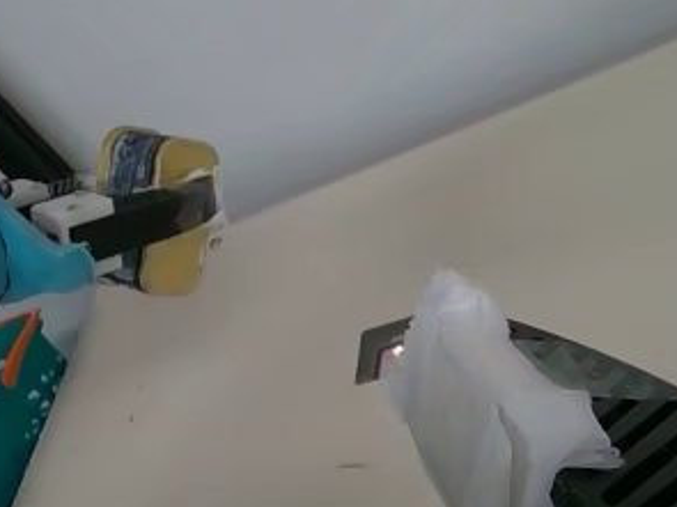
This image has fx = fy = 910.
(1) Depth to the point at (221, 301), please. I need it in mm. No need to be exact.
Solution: approx. 816 millimeters
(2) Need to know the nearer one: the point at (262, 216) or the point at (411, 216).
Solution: the point at (411, 216)
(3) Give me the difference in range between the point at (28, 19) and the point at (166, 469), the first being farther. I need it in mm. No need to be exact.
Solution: approx. 124 millimeters
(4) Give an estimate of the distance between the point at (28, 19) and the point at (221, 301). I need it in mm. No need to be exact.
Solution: approx. 316 millimeters
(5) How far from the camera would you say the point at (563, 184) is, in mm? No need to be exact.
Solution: approx. 675 millimeters
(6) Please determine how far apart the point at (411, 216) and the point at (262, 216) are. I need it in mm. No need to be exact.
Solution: approx. 184 millimeters
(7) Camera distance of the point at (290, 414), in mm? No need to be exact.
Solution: approx. 666 millimeters
